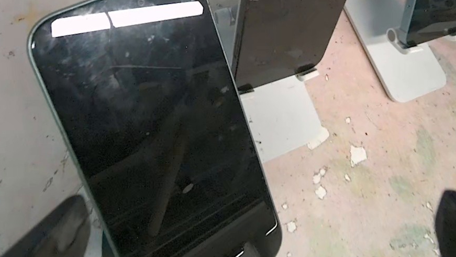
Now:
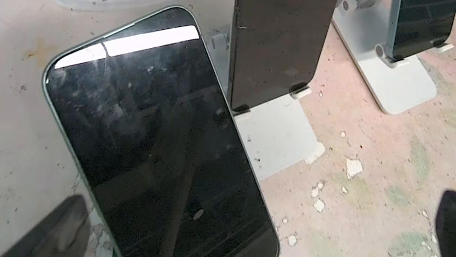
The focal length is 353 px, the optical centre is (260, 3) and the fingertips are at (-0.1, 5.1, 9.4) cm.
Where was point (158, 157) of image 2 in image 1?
[154, 133]
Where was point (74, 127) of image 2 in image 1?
[63, 97]
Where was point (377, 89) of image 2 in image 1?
[385, 75]
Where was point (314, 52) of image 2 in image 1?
[324, 32]
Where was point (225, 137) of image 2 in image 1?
[231, 117]
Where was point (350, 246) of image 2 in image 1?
[351, 236]
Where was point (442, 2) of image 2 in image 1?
out of view
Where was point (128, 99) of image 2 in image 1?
[124, 70]
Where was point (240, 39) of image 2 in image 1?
[248, 12]
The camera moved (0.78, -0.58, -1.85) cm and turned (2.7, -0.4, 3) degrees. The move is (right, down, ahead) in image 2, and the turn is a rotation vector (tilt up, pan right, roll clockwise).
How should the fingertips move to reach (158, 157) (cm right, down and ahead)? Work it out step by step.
In image 1: (154, 133)
Lens distortion: small
With the camera's turn undone = (154, 133) rotated by (-2.7, 0.4, -3) degrees = (162, 157)
Parallax in x = 162 - 158 = 4 px, too small to triangulate
Depth by eye ≈ 16.2 cm
Right of the camera ≈ -4.6 cm
Down from the camera ≈ 6.5 cm
From the fingertips = (right, down, depth) - fingertips = (-4.6, 6.5, 16.2) - (-0.1, 5.1, 9.4) = (-4.5, 1.4, 6.8) cm
Between the fingers? no
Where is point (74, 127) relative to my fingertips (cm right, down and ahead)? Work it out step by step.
In image 1: (63, 97)
Lens distortion: small
With the camera's turn undone = (63, 97) rotated by (-2.7, 0.4, -3) degrees = (69, 125)
Parallax in x = 69 - 74 = -5 px, too small to triangulate
Depth by eye ≈ 14.6 cm
Right of the camera ≈ -7.7 cm
Down from the camera ≈ 4.7 cm
From the fingertips = (right, down, depth) - fingertips = (-7.7, 4.7, 14.6) - (-0.1, 5.1, 9.4) = (-7.6, -0.4, 5.2) cm
Between the fingers? no
